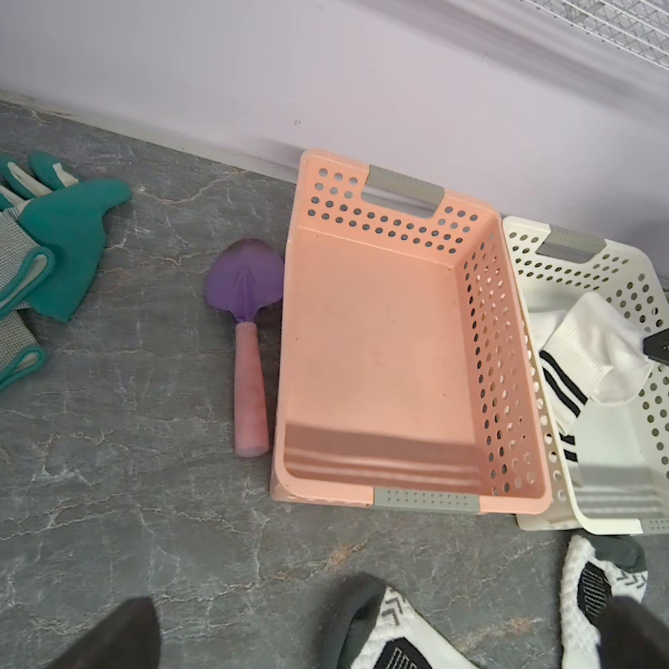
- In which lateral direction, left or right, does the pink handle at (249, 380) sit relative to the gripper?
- left
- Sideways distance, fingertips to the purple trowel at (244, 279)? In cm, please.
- 10.9 cm left
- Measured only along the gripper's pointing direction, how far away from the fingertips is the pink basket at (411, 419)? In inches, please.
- 11.6 in
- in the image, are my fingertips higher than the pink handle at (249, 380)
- no
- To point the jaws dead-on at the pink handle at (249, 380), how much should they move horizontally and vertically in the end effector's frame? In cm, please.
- 9.5 cm left and 8.4 cm down
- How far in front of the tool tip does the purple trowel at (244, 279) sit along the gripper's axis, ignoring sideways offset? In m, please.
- 0.327 m
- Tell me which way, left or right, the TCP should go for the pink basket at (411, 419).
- right
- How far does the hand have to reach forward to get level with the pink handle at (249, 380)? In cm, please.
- 25.6 cm
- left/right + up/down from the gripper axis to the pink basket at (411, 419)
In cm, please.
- 3.9 cm right and 14.3 cm down
